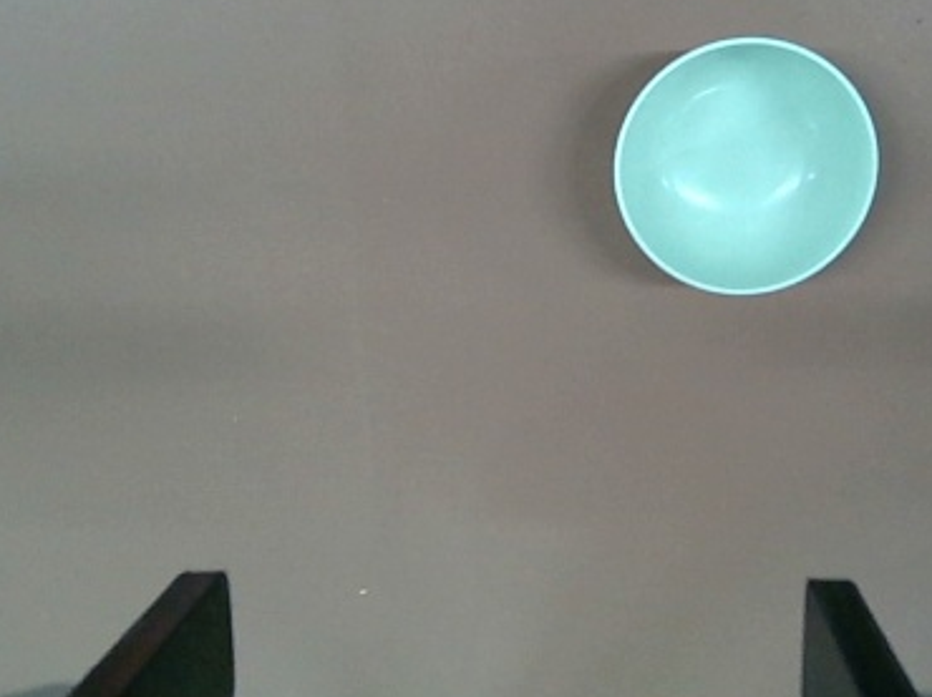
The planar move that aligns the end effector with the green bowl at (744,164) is 101 millimeters to the right and 60 millimeters up.
